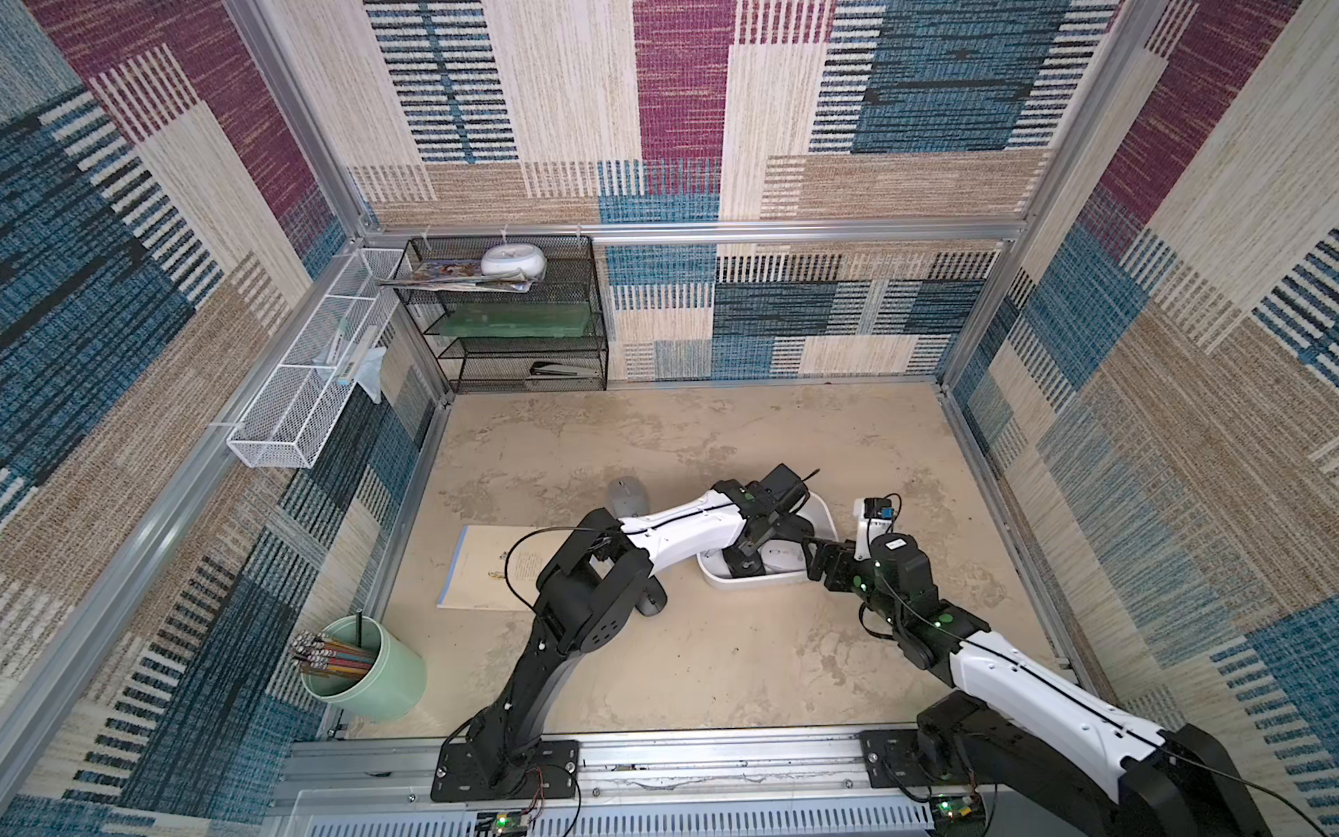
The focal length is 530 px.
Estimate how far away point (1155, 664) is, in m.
0.743
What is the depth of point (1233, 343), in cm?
62.3
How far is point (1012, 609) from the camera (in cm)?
90.2
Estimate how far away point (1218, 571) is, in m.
0.650
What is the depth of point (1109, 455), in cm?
81.4
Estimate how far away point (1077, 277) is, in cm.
86.5
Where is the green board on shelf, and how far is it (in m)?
(512, 320), 0.986 m
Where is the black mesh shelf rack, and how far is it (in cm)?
(508, 313), 109.0 cm
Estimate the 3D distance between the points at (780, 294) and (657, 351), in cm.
29.6
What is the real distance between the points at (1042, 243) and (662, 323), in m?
0.720
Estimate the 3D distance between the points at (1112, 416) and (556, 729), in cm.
96.2
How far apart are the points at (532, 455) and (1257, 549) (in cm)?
109.8
